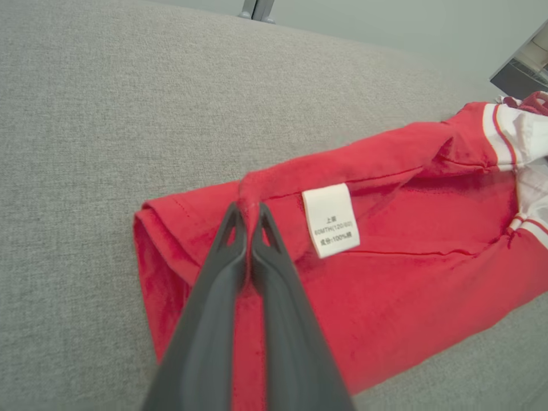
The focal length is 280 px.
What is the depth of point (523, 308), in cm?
21.2
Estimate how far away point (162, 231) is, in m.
0.13
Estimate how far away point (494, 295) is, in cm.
18.5
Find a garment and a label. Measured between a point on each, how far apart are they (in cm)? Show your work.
Garment: at (476, 238), depth ~ 22.3 cm
Label: at (327, 201), depth ~ 13.2 cm
Offset in the image plane ~ 15.8 cm
Depth offset = 22.3 - 13.2 = 9.1 cm
Total distance = sqrt(offset in the image plane**2 + depth offset**2) = sqrt(15.8**2 + 9.1**2) = 18.2 cm
